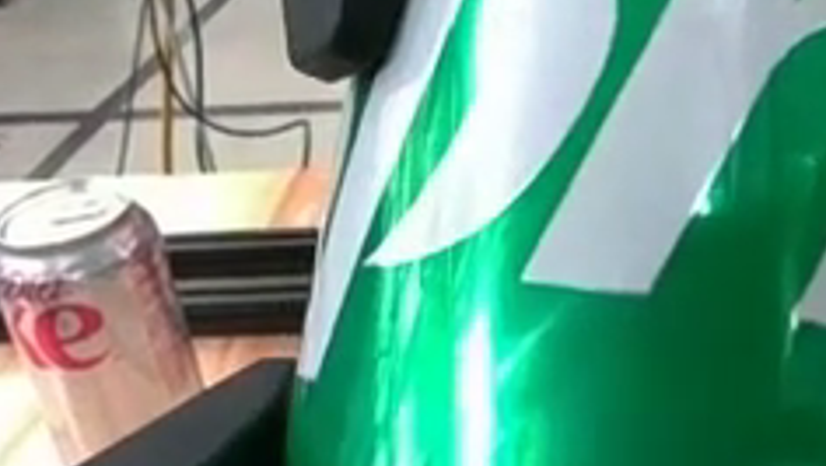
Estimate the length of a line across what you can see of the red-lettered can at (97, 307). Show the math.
Physical size ~ 6.1 cm
Edges: (16, 343), (167, 277)
Size in the image = sqrt((167 - 16)**2 + (343 - 277)**2) = 165 px
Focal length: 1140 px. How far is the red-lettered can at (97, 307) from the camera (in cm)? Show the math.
Depth = focal length * physical size / size in the image = 1140 * 6.1 / 165 = 42.1 cm
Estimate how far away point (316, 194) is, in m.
0.691
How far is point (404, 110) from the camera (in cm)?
8.2
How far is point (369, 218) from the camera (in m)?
0.083
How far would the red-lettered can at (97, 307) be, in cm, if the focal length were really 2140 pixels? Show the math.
Depth = focal length * physical size / size in the image = 2140 * 6.1 / 165 = 79.1 cm
